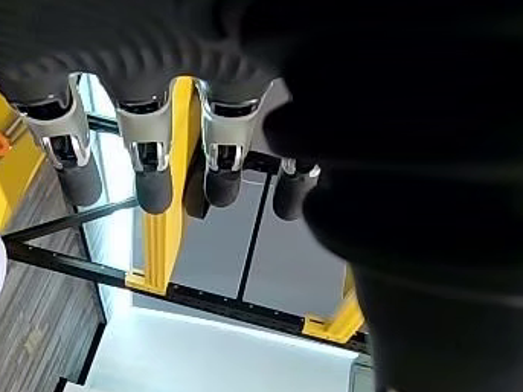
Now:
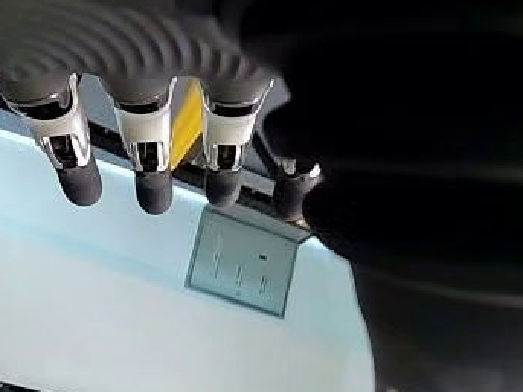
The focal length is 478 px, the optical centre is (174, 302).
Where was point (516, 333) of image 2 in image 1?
on the gripper
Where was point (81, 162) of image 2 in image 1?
on the gripper
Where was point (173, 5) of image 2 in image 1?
on the gripper
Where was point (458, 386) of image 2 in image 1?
on the gripper
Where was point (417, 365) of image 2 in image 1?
on the gripper
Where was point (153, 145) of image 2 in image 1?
on the gripper
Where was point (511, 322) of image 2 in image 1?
on the gripper
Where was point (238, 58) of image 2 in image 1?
on the gripper
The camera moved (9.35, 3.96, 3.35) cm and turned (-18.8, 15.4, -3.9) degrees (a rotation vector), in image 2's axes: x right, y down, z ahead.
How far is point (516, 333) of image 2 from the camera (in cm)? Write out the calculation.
Match in image 1: it moves with the camera, so can't triangulate
Estimated depth ≈ 5.2 cm
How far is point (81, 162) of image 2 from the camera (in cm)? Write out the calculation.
Match in image 1: it moves with the camera, so can't triangulate
Estimated depth ≈ 16.6 cm
